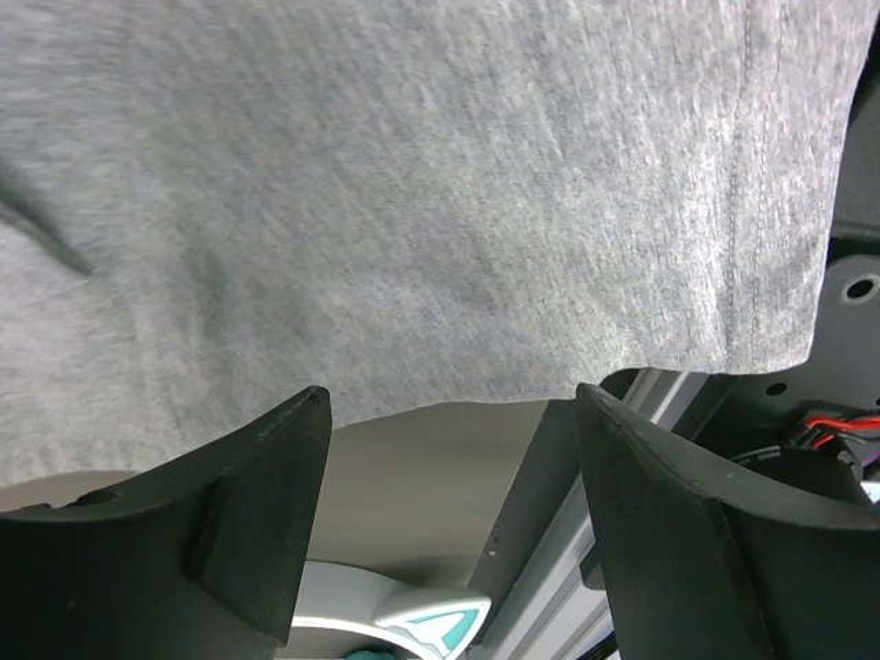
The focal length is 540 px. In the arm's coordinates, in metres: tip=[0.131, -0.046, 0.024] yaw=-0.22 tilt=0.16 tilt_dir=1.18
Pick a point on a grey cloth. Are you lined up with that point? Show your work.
Grey cloth: at (402, 205)
Where the gripper would land: (449, 356)
Error right in the image ≈ -0.010 m
Error up in the image ≈ 0.051 m
Image right, in the arm's axes = (cos(yaw), sin(yaw)) = (cos(-0.22), sin(-0.22)) = (0.976, -0.218)
Image up, in the arm's axes = (-sin(yaw), cos(yaw)) = (0.218, 0.976)
Move = error right × image right + error up × image up = -0.010 × (0.976, -0.218) + 0.051 × (0.218, 0.976) = (0.001, 0.052) m
Goal = tip + move = (0.131, -0.046) + (0.001, 0.052) = (0.132, 0.006) m
Length of the move = √(0.001² + 0.052²) = 0.052 m
Lined up (within 0.02 m)? 0.052 ≥ 0.02, so no
